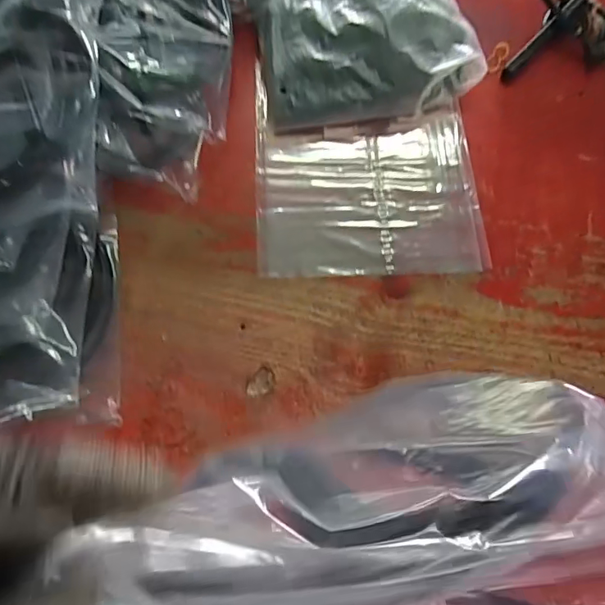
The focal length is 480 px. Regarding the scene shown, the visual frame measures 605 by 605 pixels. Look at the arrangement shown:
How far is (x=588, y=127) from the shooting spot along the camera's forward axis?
1.956 ft

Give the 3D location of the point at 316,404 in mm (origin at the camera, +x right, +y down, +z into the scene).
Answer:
(15, 102, 489)

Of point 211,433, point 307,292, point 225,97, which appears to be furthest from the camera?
point 225,97

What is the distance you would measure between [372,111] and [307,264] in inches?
8.29

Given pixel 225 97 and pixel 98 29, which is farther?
pixel 225 97

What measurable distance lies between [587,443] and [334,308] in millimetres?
324

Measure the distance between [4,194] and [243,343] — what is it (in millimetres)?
266

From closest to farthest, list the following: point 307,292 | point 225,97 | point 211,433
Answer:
1. point 211,433
2. point 307,292
3. point 225,97

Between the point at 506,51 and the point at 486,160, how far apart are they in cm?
18.6

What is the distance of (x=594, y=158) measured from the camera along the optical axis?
57.4 centimetres

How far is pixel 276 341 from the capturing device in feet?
1.68

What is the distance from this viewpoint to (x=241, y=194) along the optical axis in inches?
22.14

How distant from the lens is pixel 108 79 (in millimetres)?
517

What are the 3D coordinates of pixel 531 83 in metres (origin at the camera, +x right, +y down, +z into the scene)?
(0.306, -0.293, 0.627)

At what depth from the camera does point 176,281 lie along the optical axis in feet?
1.74

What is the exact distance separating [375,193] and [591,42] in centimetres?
38.5

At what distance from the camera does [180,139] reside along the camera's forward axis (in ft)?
1.87

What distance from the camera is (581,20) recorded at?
641 mm

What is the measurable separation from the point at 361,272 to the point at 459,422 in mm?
241

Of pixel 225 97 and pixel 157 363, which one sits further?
pixel 225 97

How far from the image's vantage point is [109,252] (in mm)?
523

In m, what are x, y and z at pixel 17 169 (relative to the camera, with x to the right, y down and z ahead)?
(-0.265, -0.124, 0.457)
